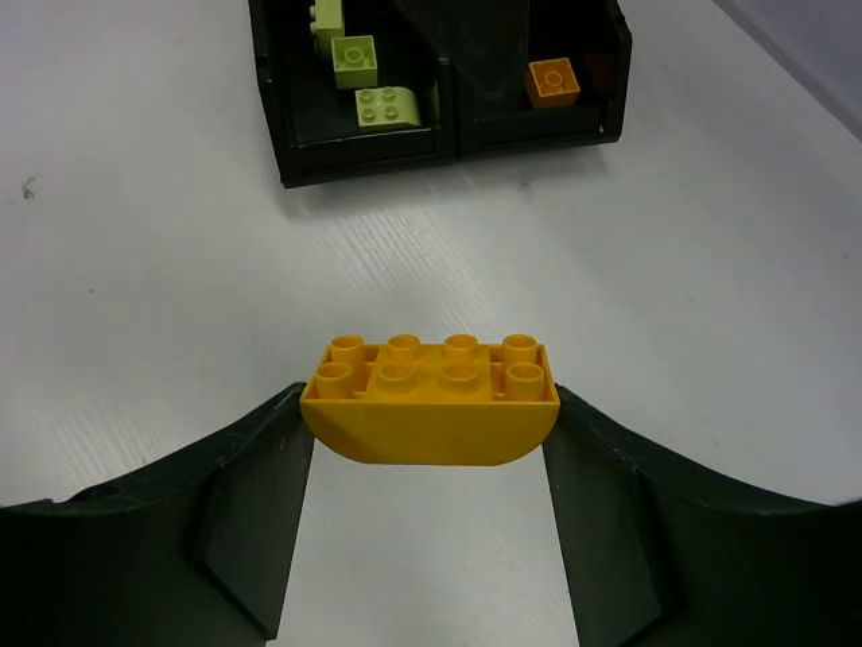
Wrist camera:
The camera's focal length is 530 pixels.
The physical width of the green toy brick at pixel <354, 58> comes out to 3.2cm.
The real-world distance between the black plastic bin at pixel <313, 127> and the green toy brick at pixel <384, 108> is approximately 5.8cm.
